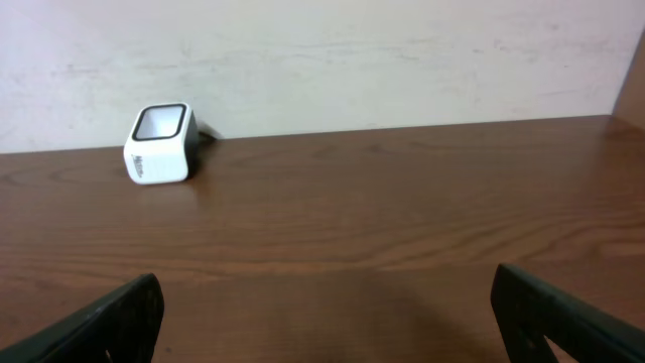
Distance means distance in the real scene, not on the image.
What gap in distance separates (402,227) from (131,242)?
309mm

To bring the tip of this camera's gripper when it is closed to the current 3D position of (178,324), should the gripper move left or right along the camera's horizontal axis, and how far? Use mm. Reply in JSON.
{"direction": "left", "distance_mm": 119}

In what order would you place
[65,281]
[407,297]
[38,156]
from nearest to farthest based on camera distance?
[407,297] < [65,281] < [38,156]

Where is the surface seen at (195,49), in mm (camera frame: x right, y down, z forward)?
(-204, -214, 534)

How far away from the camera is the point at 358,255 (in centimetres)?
33.0

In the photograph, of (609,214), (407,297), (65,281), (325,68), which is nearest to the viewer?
(407,297)

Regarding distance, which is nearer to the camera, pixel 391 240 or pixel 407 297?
pixel 407 297

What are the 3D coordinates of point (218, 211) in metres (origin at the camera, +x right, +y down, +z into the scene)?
(-0.128, 0.039, 0.414)

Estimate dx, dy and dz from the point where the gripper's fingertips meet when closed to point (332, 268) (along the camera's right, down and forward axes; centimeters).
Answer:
(1.2, 5.1, 22.3)

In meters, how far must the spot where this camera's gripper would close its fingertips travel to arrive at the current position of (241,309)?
0.216

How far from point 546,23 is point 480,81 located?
0.409ft

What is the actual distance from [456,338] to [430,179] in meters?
0.236

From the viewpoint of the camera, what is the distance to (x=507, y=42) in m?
0.532

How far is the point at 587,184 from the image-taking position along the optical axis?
411 millimetres

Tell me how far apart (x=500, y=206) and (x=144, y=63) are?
0.577 meters

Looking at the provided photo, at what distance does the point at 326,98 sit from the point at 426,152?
7.75 inches

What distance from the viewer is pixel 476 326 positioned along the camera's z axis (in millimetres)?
255

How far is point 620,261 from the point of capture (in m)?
0.300

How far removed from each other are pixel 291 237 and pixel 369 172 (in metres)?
0.167

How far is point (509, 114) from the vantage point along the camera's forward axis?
59.3 cm

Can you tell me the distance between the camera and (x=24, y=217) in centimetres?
43.1

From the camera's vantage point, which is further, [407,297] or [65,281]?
[65,281]

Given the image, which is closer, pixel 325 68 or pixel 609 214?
pixel 609 214

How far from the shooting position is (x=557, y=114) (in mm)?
594

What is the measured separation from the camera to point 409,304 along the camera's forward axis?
27.6 cm

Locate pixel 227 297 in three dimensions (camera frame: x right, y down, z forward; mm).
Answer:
(-84, 107, 296)

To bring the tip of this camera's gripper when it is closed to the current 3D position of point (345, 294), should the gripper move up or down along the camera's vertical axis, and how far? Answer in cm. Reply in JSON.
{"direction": "down", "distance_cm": 6.7}
